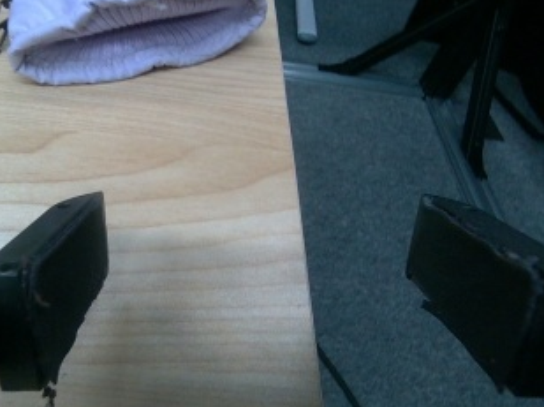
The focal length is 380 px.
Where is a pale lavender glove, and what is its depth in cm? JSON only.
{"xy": [94, 34], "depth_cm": 16.5}
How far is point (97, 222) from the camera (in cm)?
9.0
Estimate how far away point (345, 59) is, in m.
1.322
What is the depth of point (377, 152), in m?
1.056
